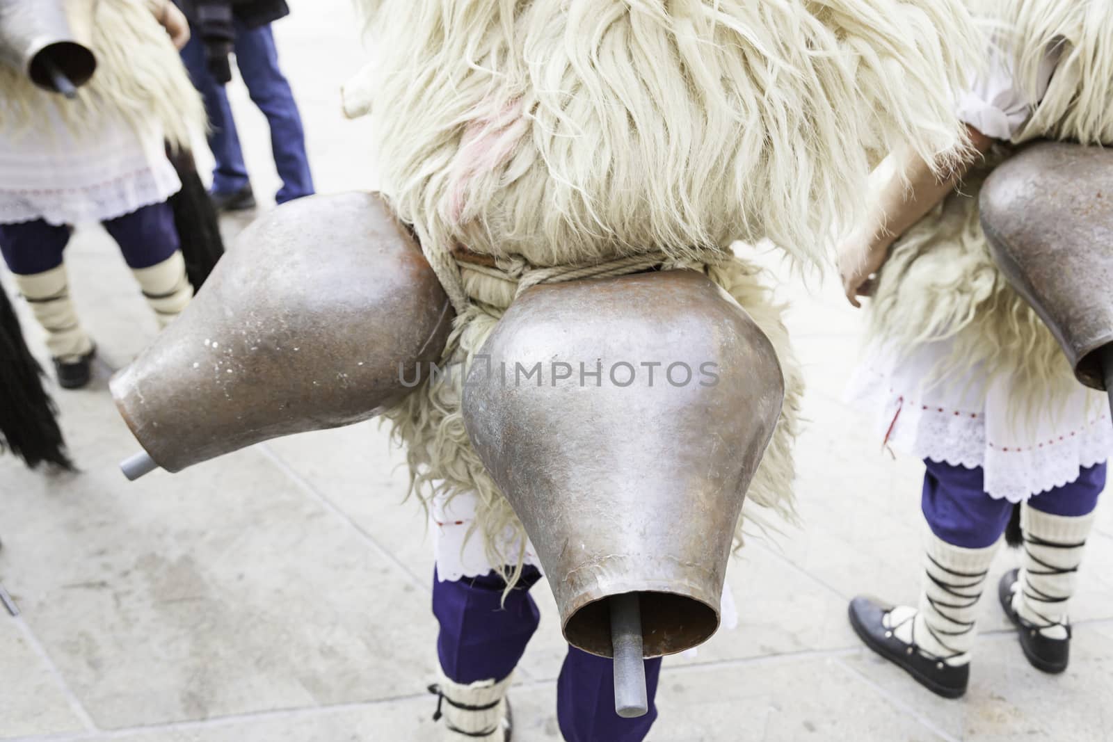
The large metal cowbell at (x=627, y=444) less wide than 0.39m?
Yep.

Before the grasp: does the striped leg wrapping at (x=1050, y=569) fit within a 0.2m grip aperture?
Yep.

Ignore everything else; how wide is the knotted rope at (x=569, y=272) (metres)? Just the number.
0.02

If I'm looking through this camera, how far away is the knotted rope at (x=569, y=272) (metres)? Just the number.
1.39

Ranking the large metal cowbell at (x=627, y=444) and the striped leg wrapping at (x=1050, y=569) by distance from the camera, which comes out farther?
striped leg wrapping

